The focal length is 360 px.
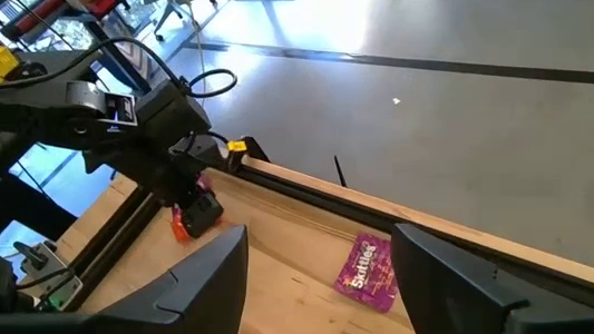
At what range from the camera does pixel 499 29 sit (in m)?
1.94

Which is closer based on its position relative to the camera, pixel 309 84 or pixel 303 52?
pixel 309 84

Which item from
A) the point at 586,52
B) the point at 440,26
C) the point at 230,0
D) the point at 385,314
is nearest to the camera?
the point at 385,314

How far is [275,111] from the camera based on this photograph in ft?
7.09

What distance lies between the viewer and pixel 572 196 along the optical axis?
4.149 feet

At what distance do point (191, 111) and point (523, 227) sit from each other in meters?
1.27

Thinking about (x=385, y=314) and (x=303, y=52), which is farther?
(x=303, y=52)

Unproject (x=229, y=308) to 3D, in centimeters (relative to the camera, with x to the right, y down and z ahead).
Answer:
(-1.6, 3.3, 8.2)

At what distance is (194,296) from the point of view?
0.06m

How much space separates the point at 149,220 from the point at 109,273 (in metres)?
0.11

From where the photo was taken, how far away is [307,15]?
2770 millimetres

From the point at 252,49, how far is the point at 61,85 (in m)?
2.49

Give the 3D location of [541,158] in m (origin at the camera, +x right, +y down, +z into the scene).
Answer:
(0.939, -0.032, 1.394)

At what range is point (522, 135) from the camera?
4.885ft

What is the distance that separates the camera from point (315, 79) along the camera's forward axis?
87.82 inches

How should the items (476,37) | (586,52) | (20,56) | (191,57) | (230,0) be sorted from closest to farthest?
(20,56), (586,52), (476,37), (191,57), (230,0)

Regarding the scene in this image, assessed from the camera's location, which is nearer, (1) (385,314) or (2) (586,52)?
(1) (385,314)

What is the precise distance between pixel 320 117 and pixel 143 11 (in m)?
2.34

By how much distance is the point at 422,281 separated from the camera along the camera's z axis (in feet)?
0.28

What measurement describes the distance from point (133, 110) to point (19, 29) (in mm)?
2171

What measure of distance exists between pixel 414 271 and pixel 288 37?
9.056 feet

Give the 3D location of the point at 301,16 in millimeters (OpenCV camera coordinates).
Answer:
(34, -1147, 2794)

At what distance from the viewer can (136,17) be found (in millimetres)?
3313
